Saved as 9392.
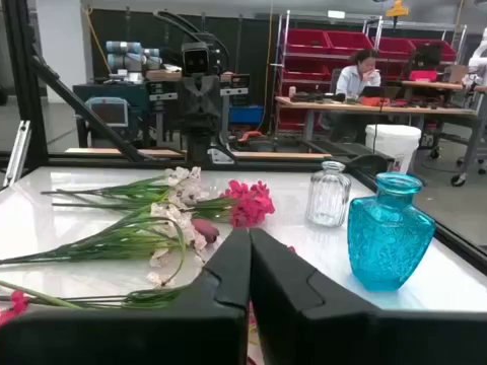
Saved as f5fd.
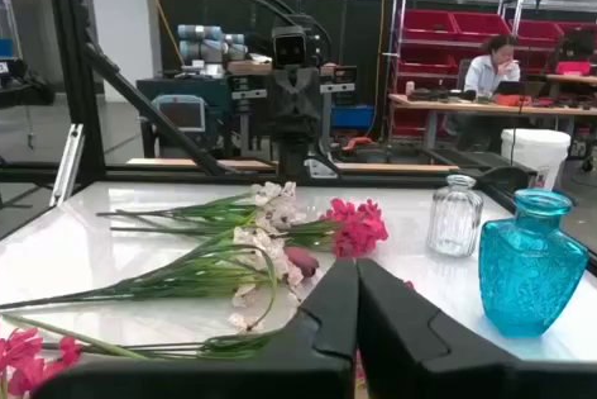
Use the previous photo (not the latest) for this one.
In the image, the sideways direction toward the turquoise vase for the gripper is right.
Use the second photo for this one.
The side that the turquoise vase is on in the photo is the right.
